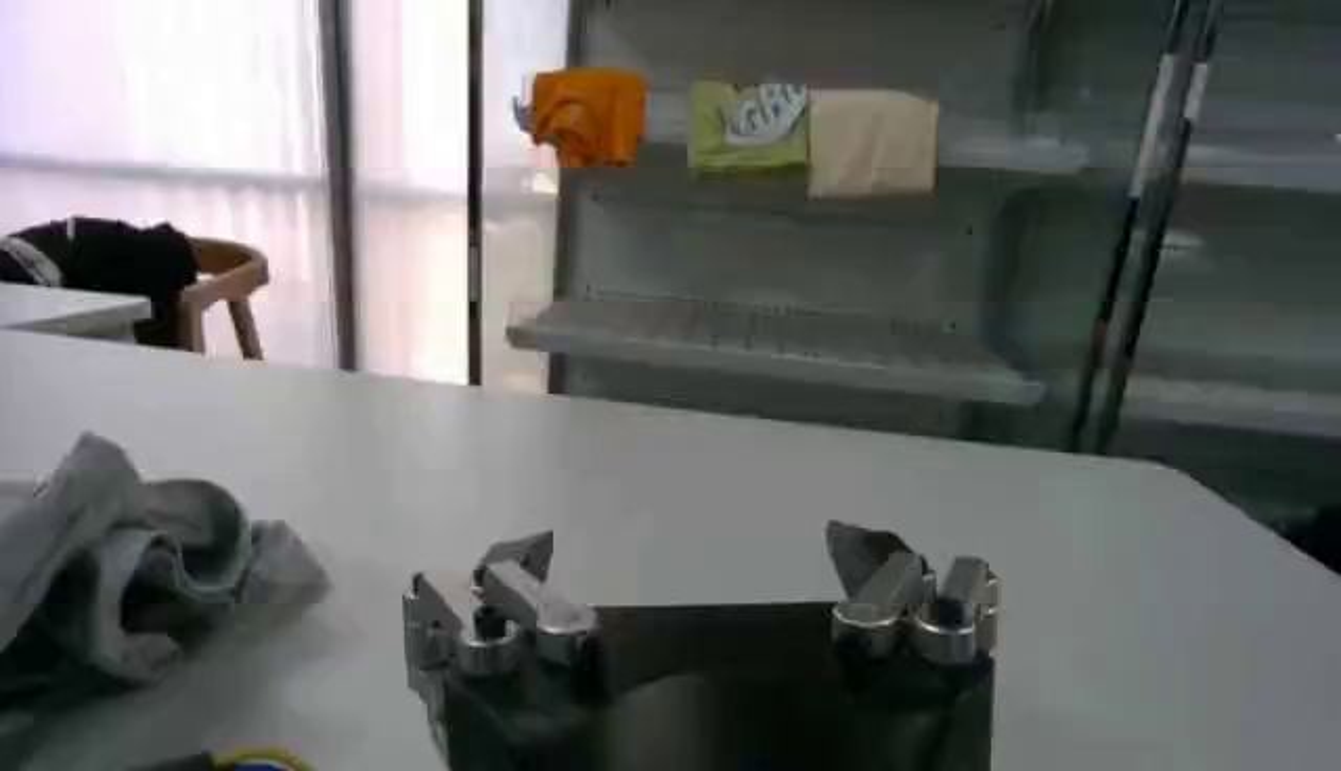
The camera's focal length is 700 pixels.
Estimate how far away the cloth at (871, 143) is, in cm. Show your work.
Real span ≈ 18.6 cm
Edges: (811, 143), (935, 143)
Span in pixels = 935 - 811 = 124 px
Distance from the camera = focal length · real span / span in pixels = 700 · 18.6 / 124 = 105.0 cm
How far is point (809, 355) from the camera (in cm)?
117.6
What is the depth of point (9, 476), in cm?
42.0
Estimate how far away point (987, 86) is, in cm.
136.6
